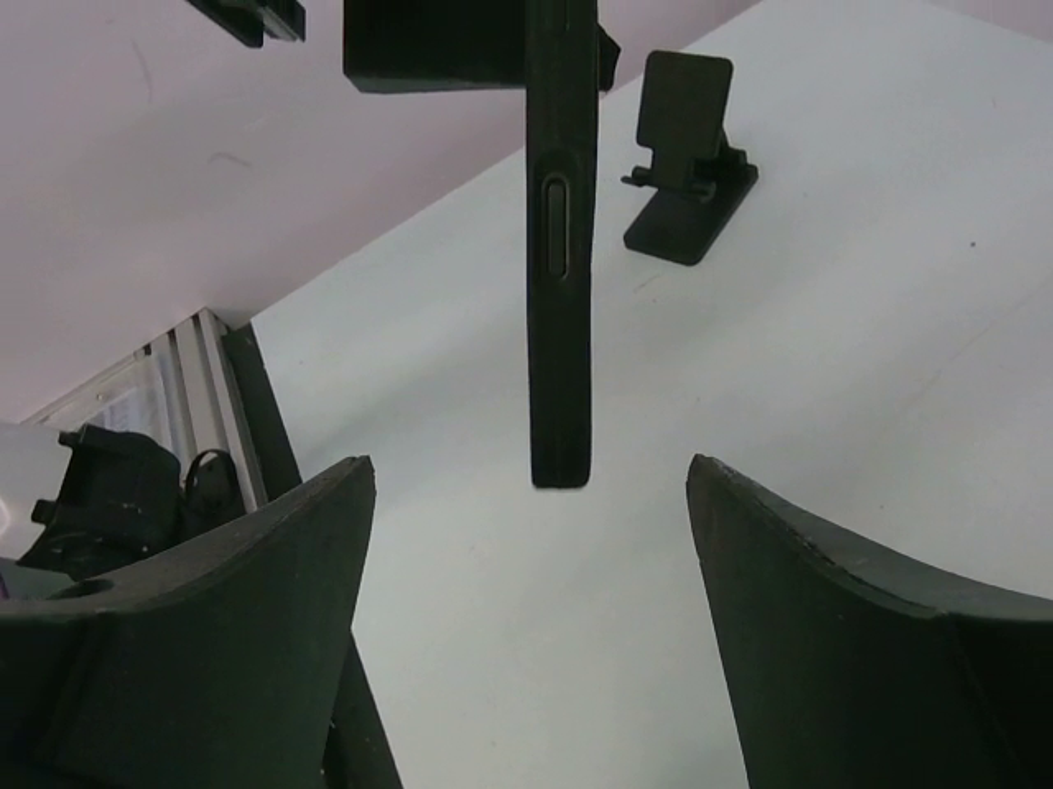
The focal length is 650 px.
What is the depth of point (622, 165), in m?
0.597
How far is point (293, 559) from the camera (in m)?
0.101
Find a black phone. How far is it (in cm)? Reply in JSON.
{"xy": [561, 25], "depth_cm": 10.7}
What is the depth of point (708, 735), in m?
0.329
